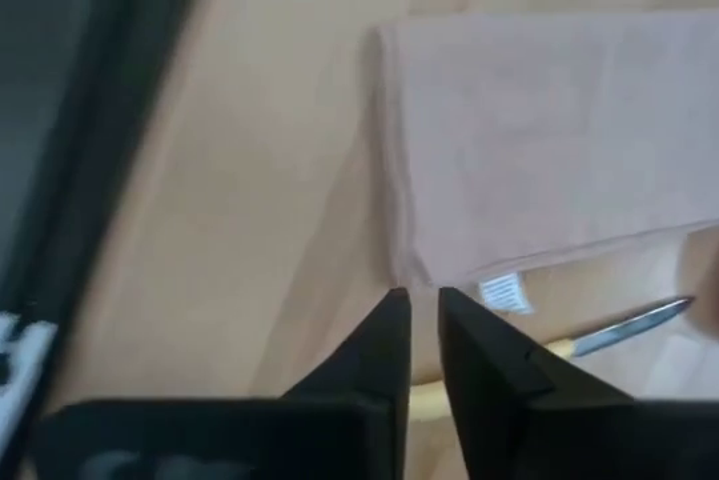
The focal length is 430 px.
Say how the jaws should travel, in their own frame, to arrive at the napkin @ <565, 147>. Give it in centimeters. Roughly is fine. Just the number. Positive means left and up and forward.
Answer: (-8, 2, 12)
